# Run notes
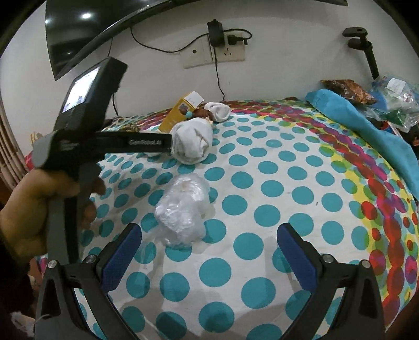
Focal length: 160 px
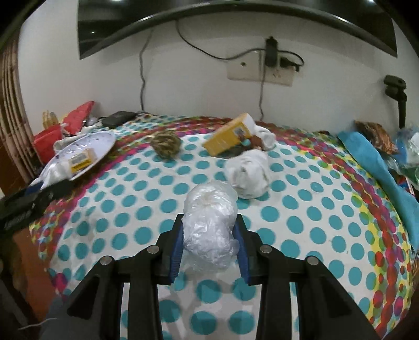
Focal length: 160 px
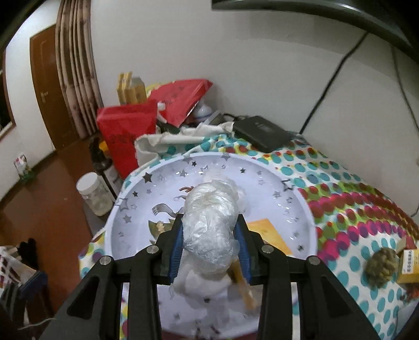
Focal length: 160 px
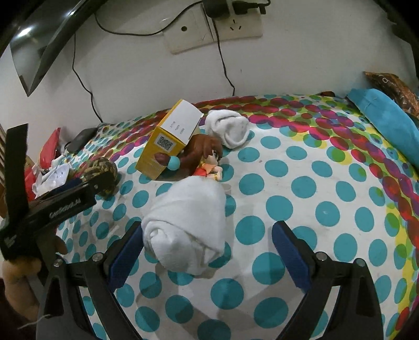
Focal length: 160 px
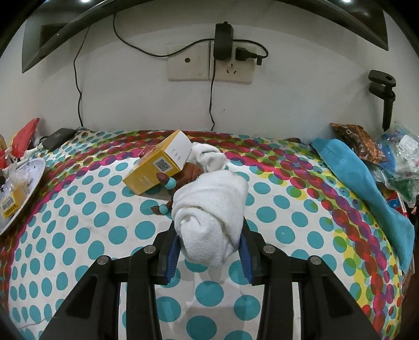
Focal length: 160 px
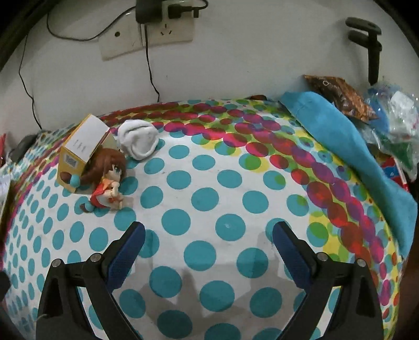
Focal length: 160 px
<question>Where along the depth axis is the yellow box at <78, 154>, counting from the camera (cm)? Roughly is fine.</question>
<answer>10 cm.</answer>
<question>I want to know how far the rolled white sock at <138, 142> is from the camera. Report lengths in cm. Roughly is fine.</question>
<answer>16 cm.</answer>
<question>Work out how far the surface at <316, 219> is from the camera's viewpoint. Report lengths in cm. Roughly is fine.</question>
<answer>12 cm.</answer>
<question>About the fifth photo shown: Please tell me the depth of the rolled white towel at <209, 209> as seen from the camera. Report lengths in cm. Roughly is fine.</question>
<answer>9 cm.</answer>
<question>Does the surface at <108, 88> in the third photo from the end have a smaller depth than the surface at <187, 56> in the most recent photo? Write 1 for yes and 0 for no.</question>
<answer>0</answer>
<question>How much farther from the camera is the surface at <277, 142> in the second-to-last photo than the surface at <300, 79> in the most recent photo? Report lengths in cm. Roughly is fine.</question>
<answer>8 cm.</answer>
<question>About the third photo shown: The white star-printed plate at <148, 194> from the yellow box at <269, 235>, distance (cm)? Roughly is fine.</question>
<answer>17 cm.</answer>
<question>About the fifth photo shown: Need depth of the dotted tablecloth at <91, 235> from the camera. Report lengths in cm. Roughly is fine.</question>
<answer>14 cm.</answer>
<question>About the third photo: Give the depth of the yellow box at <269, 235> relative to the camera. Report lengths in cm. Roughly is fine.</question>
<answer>14 cm.</answer>
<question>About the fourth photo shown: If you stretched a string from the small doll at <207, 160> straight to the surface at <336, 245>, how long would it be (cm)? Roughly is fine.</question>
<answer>13 cm.</answer>
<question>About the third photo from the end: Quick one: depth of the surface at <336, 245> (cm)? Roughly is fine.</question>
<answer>9 cm.</answer>
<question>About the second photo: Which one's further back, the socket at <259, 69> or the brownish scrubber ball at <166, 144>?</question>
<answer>The socket.</answer>
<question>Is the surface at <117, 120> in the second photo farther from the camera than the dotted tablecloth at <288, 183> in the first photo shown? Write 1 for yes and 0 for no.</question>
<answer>1</answer>
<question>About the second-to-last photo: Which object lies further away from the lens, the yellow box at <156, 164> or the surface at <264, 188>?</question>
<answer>The surface at <264, 188>.</answer>
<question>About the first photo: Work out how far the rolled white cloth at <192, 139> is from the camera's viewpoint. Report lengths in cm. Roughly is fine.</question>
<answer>18 cm.</answer>
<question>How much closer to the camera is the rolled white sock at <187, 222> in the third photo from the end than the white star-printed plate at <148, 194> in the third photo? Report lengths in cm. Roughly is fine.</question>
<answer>14 cm.</answer>
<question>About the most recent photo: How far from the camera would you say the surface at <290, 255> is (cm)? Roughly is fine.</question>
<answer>8 cm.</answer>
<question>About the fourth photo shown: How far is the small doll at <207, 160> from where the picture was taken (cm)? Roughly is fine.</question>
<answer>14 cm.</answer>
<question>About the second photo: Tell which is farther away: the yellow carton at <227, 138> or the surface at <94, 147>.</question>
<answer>The surface at <94, 147>.</answer>
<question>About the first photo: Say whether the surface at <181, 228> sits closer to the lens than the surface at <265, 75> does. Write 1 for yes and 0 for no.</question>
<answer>1</answer>
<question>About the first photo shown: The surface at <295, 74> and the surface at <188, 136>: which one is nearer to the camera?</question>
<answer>The surface at <188, 136>.</answer>
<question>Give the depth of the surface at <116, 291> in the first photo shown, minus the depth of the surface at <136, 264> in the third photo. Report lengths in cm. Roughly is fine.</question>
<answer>3 cm.</answer>
